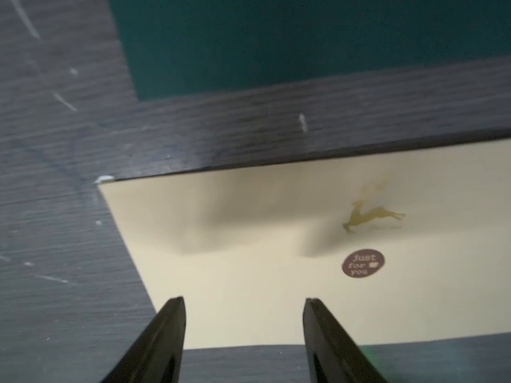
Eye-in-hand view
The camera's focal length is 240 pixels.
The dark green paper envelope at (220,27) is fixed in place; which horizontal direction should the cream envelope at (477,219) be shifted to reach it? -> Left
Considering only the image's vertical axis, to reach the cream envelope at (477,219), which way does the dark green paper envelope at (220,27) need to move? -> Down
